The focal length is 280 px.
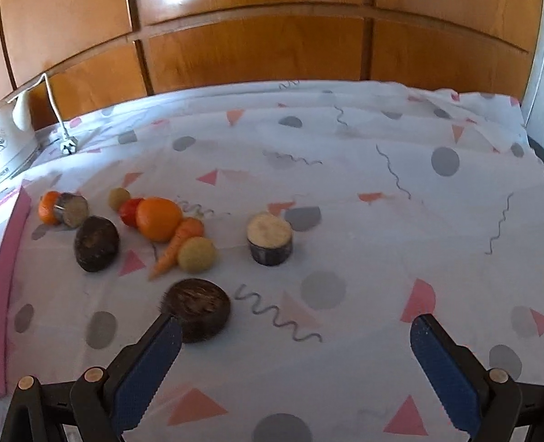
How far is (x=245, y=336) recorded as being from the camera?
0.542 feet

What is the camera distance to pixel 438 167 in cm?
24.5

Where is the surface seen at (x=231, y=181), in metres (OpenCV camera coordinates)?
(-0.042, -0.040, 0.286)

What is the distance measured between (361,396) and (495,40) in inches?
24.12

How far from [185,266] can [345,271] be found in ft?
0.385

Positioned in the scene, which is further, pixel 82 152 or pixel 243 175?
pixel 82 152

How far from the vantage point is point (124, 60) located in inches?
15.84

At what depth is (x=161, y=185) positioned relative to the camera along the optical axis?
0.963 feet

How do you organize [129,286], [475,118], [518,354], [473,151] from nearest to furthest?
1. [518,354]
2. [129,286]
3. [473,151]
4. [475,118]

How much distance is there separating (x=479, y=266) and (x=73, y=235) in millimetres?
389

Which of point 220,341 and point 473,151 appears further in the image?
point 473,151

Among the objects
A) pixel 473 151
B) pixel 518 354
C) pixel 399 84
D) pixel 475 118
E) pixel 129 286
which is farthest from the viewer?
pixel 399 84

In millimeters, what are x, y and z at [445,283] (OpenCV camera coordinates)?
(128, 46, 175)

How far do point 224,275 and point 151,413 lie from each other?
112 mm

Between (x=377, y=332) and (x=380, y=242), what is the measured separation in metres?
0.078

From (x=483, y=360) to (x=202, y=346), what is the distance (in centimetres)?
18.6

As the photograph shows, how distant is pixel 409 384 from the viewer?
5.05 inches

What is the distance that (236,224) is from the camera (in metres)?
0.239

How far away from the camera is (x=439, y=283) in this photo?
0.175 metres

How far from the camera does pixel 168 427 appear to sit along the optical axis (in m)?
0.120

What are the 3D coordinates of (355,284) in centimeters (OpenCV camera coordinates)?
(5.8, 4.4, 18.5)

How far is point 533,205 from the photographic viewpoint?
7.75 inches

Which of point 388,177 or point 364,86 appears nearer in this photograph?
point 388,177
